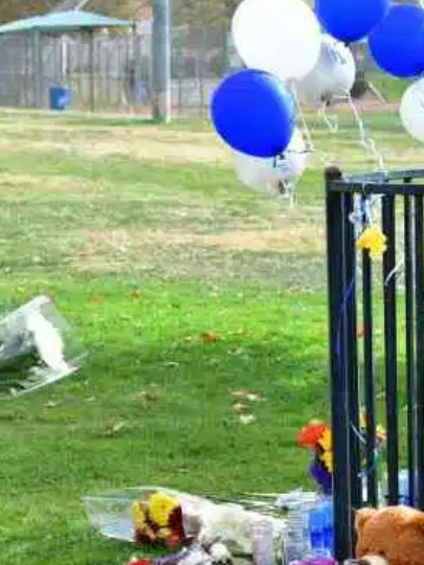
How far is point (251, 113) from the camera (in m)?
5.92
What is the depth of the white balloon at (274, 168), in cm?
652.0
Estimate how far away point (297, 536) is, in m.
5.46
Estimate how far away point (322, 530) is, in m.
5.42
